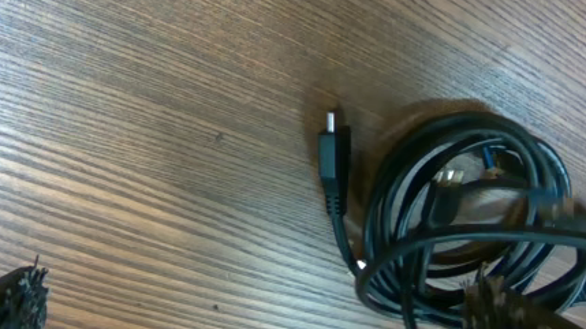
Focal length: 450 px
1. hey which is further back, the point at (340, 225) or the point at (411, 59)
the point at (340, 225)
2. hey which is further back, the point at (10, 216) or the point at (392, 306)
the point at (392, 306)
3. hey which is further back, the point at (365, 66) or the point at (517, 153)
the point at (517, 153)
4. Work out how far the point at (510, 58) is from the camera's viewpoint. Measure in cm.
about 22.2 cm
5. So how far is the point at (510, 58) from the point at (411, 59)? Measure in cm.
about 5.3 cm
